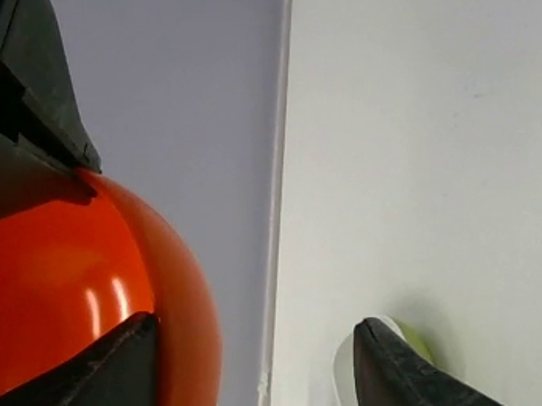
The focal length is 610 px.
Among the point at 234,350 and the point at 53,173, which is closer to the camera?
the point at 53,173

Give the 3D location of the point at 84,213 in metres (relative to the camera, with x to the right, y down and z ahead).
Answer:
(-0.060, 0.004, 0.197)

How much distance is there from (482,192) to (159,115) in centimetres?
37.0

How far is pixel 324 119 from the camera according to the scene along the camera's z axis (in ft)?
2.245

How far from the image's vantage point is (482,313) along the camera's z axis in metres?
0.473

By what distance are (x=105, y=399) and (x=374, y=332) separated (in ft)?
0.185

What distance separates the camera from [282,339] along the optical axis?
70.3cm

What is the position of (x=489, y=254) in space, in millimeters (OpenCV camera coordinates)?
(172, 41, 474)

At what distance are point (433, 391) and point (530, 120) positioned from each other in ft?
1.369

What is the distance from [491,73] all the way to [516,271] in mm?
162

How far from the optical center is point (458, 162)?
1.688 feet

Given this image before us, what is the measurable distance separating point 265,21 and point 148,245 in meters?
0.676

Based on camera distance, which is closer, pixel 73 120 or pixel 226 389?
pixel 73 120

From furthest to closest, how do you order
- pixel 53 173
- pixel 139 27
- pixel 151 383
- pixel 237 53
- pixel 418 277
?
pixel 237 53, pixel 139 27, pixel 418 277, pixel 53 173, pixel 151 383

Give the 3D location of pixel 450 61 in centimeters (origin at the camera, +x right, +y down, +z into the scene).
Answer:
(15.6, -12.2, 53.7)

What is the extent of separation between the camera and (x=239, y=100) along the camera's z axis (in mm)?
752

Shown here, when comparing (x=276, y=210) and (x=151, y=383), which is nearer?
(x=151, y=383)

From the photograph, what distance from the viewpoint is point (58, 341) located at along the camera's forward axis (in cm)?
20.9

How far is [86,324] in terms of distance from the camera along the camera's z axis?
20.8 centimetres

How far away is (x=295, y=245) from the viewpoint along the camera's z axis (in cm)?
70.4

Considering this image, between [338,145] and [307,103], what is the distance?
8.5 centimetres

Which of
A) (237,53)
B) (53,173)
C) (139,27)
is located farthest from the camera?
(237,53)

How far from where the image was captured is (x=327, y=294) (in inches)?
25.23
